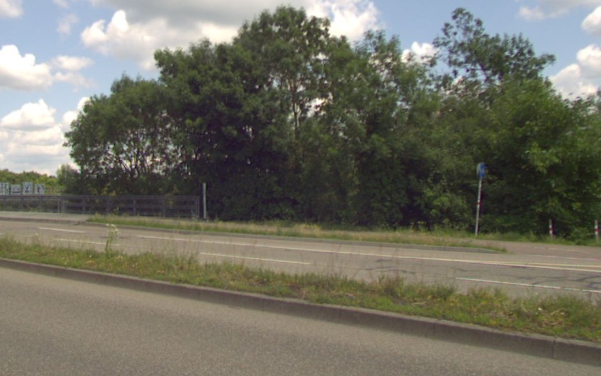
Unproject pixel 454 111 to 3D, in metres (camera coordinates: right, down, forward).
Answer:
(8.12, -4.04, 37.00)

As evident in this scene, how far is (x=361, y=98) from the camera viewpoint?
85.6 feet

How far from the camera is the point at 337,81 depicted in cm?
2834

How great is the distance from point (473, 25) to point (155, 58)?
74.7 ft

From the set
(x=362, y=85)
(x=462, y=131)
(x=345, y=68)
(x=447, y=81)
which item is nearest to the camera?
(x=362, y=85)

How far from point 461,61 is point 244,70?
17.5m

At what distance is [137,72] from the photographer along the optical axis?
36757 millimetres

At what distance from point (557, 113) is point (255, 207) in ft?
41.7

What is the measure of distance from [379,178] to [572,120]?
7.24 metres

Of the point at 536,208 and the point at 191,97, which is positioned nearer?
the point at 536,208

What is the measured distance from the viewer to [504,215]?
27909 mm

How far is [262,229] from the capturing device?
24.5 m

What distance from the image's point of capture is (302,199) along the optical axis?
97.2ft

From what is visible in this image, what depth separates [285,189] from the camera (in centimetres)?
2932

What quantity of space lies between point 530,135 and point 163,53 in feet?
55.0

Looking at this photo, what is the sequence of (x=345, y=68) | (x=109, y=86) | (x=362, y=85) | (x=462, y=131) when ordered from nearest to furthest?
(x=362, y=85), (x=345, y=68), (x=462, y=131), (x=109, y=86)

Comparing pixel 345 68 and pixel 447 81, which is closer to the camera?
pixel 345 68

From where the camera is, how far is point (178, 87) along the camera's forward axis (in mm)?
31066

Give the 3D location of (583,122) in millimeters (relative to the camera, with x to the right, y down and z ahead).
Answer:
(11006, -2536, 27966)

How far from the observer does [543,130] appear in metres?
27.2

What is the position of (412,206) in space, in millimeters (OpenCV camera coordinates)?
(4830, 799, 30068)

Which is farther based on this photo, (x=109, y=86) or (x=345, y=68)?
(x=109, y=86)

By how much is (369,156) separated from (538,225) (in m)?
6.79
